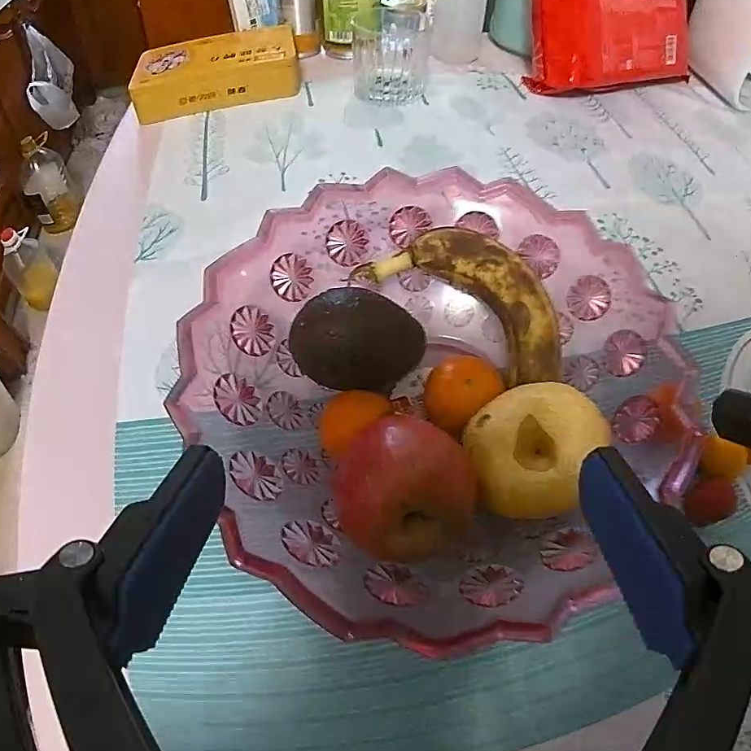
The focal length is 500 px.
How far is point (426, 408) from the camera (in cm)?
27.2
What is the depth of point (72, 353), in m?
0.307
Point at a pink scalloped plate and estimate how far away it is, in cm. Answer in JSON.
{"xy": [242, 400], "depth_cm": 25.3}
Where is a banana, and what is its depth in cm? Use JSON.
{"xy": [460, 257], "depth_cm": 29.8}
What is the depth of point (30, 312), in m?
1.162
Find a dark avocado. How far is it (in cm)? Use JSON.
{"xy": [351, 338], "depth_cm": 25.7}
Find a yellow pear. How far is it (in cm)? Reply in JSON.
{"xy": [527, 444], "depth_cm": 22.1}
